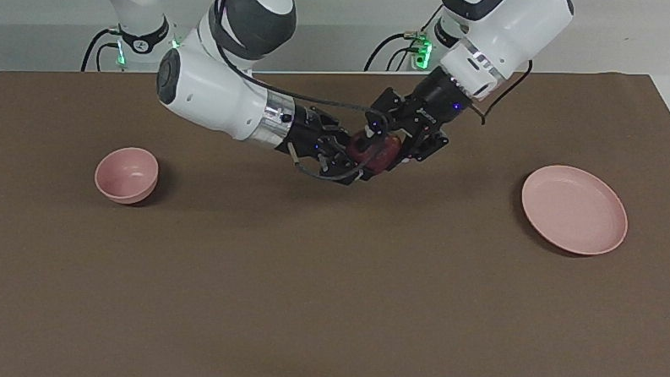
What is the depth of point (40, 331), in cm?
87.0
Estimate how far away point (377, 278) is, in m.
0.934
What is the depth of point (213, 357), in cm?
84.2
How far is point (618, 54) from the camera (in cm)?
205.4
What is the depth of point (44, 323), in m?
0.878
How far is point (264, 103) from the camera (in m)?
0.686
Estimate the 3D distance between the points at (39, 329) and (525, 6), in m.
0.894
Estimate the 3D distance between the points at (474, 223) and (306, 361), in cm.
42.1
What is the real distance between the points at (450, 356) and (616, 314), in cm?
31.0
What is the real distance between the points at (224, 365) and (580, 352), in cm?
59.0
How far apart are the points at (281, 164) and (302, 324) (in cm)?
34.1
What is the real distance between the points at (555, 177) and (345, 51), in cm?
113.6
